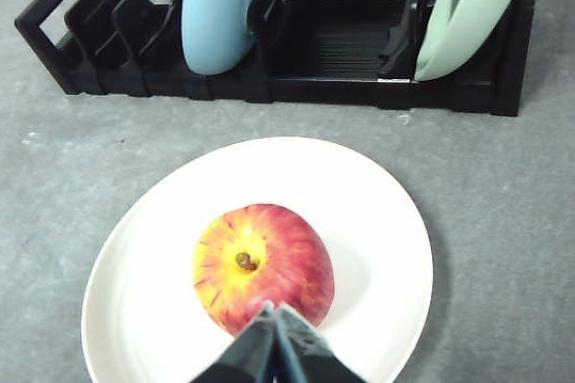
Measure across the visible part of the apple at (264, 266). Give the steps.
True span ~ 6.6 cm
Opposite edges: (193, 275), (330, 259)
Apparent span = sqrt((330 - 193)**2 + (275 - 259)**2) = 138 px
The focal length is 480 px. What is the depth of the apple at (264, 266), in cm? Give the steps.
Distance from the camera = focal length * true span / apparent span = 480 * 6.6 / 138 = 23.0 cm
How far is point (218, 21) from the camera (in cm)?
30.2
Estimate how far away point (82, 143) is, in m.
0.42
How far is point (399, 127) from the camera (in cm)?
34.0
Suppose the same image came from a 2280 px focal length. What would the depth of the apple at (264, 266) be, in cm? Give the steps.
Distance from the camera = focal length * true span / apparent span = 2280 * 6.6 / 138 = 109.0 cm
